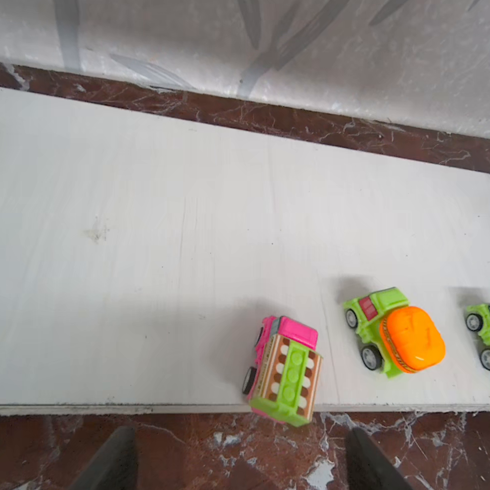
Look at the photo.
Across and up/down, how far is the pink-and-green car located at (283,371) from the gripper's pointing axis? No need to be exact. Shift 2 centimeters right and 2 centimeters down.
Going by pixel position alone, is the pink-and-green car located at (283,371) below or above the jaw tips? In the picture, the pink-and-green car located at (283,371) is above the jaw tips.
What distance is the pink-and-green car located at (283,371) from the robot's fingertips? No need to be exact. Distance is 6 centimeters.
